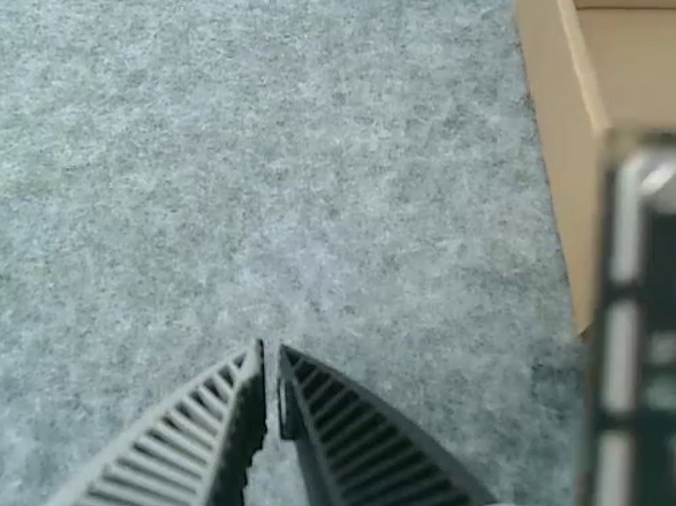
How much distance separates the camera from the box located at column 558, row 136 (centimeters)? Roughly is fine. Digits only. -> 18
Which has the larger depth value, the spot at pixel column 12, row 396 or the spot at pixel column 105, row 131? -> spot at pixel column 105, row 131
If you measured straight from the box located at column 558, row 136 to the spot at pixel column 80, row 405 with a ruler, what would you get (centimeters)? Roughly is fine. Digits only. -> 16
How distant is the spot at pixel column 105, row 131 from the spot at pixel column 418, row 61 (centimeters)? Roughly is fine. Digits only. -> 11
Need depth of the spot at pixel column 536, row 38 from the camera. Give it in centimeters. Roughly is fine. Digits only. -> 20
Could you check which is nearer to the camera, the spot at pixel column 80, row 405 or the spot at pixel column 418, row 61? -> spot at pixel column 80, row 405
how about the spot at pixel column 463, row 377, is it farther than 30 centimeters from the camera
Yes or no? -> No.
